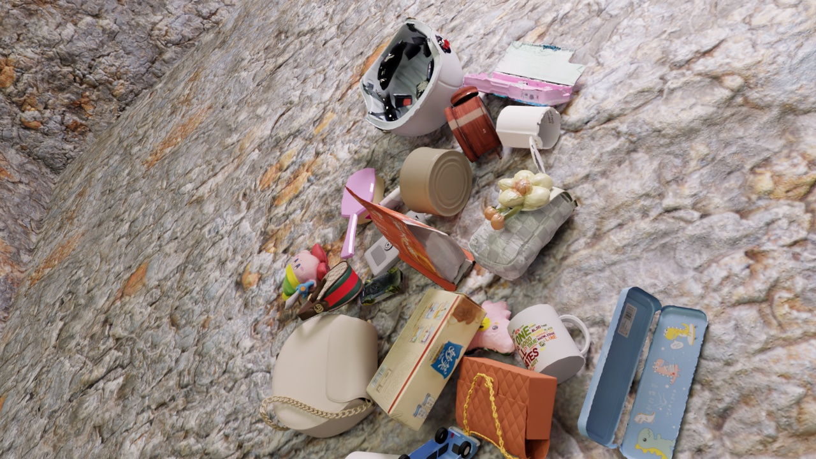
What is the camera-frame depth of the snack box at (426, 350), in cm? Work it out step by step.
Edge pixels: (462, 293), (389, 416)
Real size parallel to the image plane ≈ 22.6 cm
Size in the image = √((462 - 389)² + (416 - 293)²) = 143 px
Focal length ≈ 580 px
Depth = focal length · real size / size in the image = 580 · 22.6 / 143 = 91.7 cm
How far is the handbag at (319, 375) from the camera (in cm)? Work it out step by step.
Edge pixels: (325, 312), (325, 437)
Real size parallel to the image plane ≈ 22.7 cm
Size in the image = 437 - 312 = 125 px
Depth = focal length · real size / size in the image = 580 · 22.7 / 125 = 105.3 cm
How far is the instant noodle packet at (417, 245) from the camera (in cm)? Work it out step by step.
Edge pixels: (344, 190), (465, 272)
Real size parallel to the image plane ≈ 25.2 cm
Size in the image = √((465 - 344)² + (272 - 190)²) = 146 px
Depth = focal length · real size / size in the image = 580 · 25.2 / 146 = 100.1 cm
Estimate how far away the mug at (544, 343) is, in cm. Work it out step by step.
Edge pixels: (508, 325), (585, 361)
Real size parallel to the image plane ≈ 12.1 cm
Size in the image = √((585 - 508)² + (361 - 325)²) = 85 px
Depth = focal length · real size / size in the image = 580 · 12.1 / 85 = 82.6 cm
